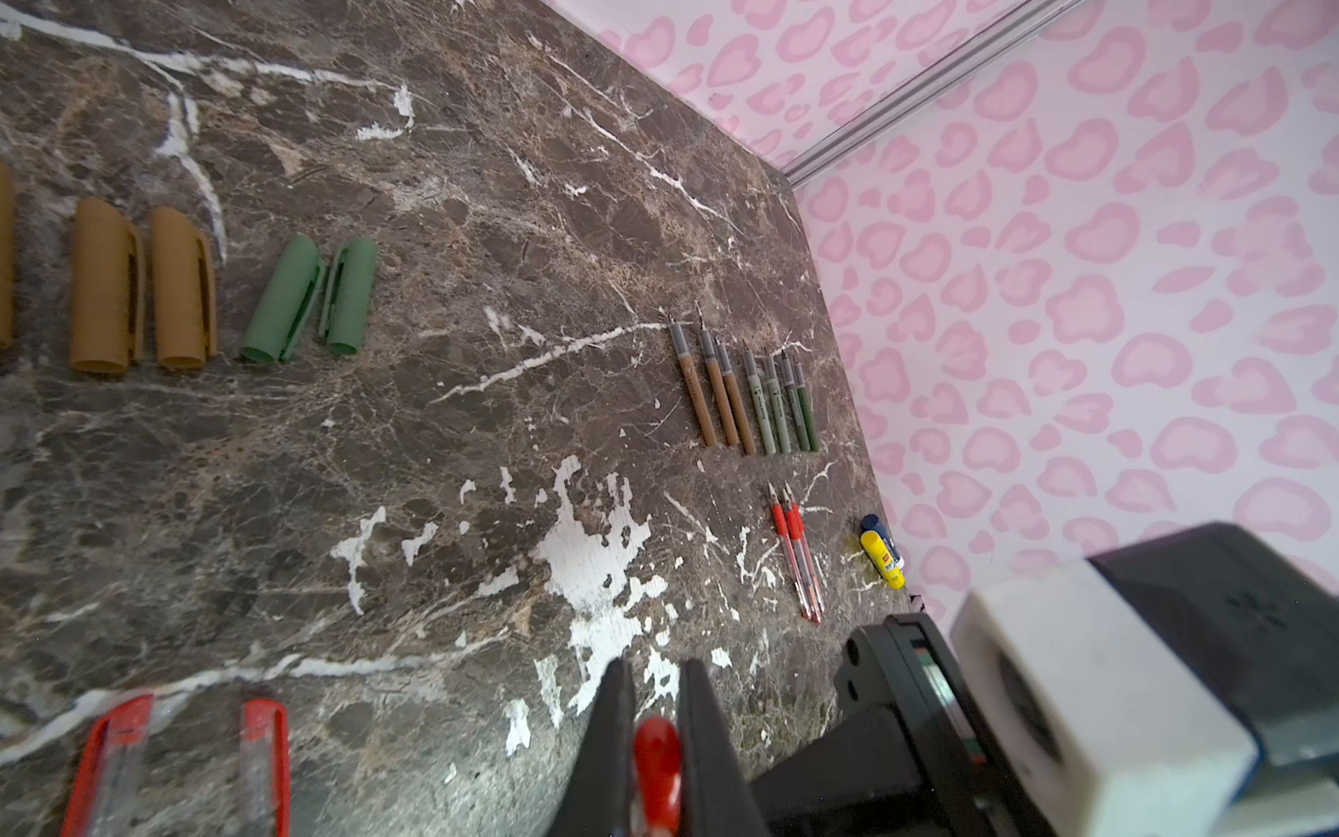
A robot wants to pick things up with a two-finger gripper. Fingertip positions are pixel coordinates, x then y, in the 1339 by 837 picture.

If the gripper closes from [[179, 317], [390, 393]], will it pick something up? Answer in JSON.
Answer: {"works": false, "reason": "blocked"}

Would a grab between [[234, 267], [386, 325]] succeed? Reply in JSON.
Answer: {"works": true}

